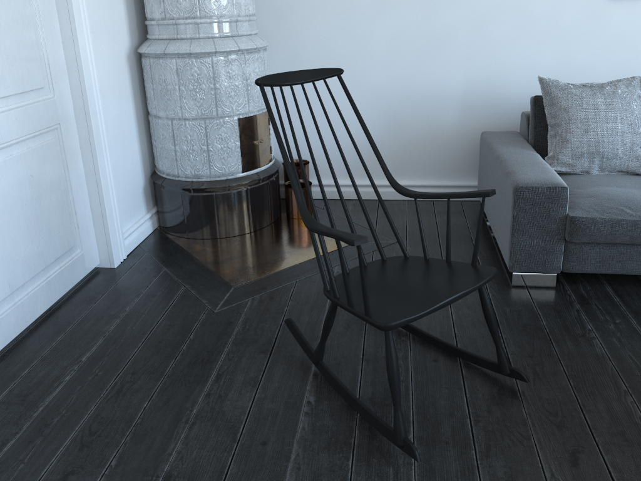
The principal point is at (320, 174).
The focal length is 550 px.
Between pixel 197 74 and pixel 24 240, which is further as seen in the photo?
pixel 197 74

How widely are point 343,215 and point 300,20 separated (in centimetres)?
121

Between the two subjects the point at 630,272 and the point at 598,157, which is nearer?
the point at 630,272

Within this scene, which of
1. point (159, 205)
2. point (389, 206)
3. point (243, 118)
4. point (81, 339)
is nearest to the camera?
point (81, 339)

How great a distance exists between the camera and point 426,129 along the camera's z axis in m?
3.45

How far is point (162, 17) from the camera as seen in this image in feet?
9.35

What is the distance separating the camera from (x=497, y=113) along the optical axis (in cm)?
336

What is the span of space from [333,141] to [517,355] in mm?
1893

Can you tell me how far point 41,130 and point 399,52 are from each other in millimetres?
2012

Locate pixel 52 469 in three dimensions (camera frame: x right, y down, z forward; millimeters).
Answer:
(-764, 839, 1570)

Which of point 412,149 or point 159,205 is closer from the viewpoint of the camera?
point 159,205

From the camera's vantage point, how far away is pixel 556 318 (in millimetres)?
2207

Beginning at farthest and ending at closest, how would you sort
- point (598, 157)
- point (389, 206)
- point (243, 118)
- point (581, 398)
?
point (389, 206) > point (243, 118) > point (598, 157) > point (581, 398)

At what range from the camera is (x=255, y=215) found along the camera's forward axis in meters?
3.16

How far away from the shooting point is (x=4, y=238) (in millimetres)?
2116

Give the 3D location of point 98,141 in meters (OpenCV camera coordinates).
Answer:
(-1.06, -0.16, 2.62)

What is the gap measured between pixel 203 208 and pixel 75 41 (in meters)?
1.07

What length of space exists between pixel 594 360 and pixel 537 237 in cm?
57

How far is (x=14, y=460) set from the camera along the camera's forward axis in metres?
1.60

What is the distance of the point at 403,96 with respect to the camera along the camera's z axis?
11.2 ft

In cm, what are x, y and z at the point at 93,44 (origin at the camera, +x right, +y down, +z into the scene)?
(-106, -61, 258)

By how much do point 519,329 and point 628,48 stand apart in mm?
1934

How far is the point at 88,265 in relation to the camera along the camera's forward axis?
2.69 m
